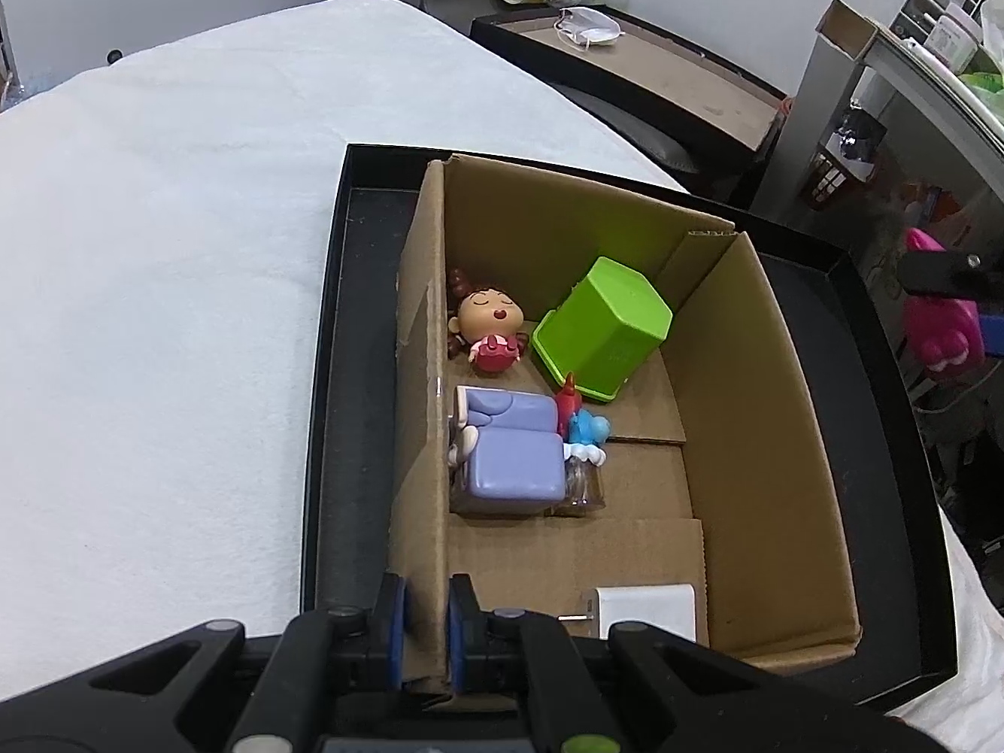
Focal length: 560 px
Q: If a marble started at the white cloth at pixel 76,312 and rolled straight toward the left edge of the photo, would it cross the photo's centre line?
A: no
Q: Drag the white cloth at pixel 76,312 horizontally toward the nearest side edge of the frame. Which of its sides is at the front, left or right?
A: left
